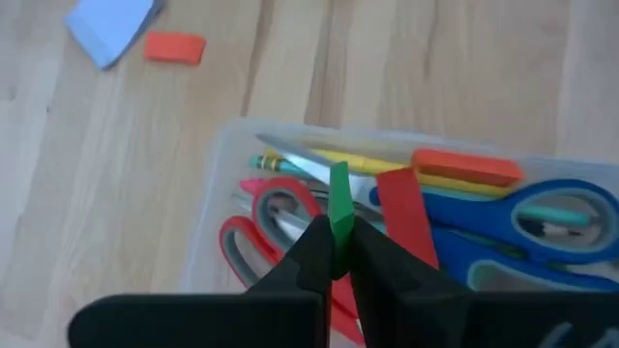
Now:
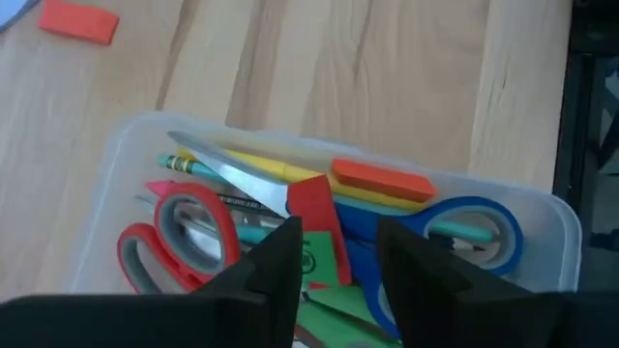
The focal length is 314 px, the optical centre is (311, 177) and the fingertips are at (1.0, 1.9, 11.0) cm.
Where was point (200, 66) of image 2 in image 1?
[278, 73]
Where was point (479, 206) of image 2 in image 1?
[573, 188]
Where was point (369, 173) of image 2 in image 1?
[453, 160]
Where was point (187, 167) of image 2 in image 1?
[275, 166]
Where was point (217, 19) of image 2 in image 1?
[290, 31]
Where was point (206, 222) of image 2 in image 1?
[294, 215]
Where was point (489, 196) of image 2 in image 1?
[583, 177]
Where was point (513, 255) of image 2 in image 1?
[614, 239]
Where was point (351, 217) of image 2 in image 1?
[436, 206]
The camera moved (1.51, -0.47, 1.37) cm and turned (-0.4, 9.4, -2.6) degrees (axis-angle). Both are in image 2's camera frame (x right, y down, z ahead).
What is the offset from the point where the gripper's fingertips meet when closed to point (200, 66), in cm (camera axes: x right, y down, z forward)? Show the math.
Match in image 1: (278, 73)
Lens distortion: small
Corrected for the turn = (278, 73) rotated by (0.4, -9.4, 2.6) degrees = (229, 65)
Parallax in x = 229 - 200 = 29 px
Pixels from centre = 229 - 311 = -82 px
Depth = (focal length * move right - pixels from centre * move ahead) / parallax = (314 * 1.51 - (-82) * 1.37) / 29 = (474.14 - (-112.34)) / 29 = 586.48 / 29 = 20.2 cm
Right of the camera = (x - centre x) * depth / focal length = (200 - 311) * 20.2 / 314 = -7.1 cm
Down from the camera = (y - centre y) * depth / focal length = (66 - 177) * 20.2 / 314 = -7.1 cm
From the fingertips = (right, down, depth) - fingertips = (-7.1, -7.1, 20.2) - (1.0, 1.9, 11.0) = (-8.1, -9.0, 9.2) cm
Is that point where the fingertips would close? no
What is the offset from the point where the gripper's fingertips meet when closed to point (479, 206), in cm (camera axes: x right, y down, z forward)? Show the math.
Match in image 1: (573, 188)
Lens distortion: small, but the shift is too small to rely on once the turn is undone
Estimated depth: about 13.8 cm
Right of the camera = (x - centre x) * depth / focal length = (479 - 311) * 13.8 / 314 = 7.4 cm
Down from the camera = (y - centre y) * depth / focal length = (206 - 177) * 13.8 / 314 = 1.3 cm
From the fingertips = (right, down, depth) - fingertips = (7.4, 1.3, 13.8) - (1.0, 1.9, 11.0) = (6.4, -0.6, 2.8) cm
Is that point where the fingertips would close? no
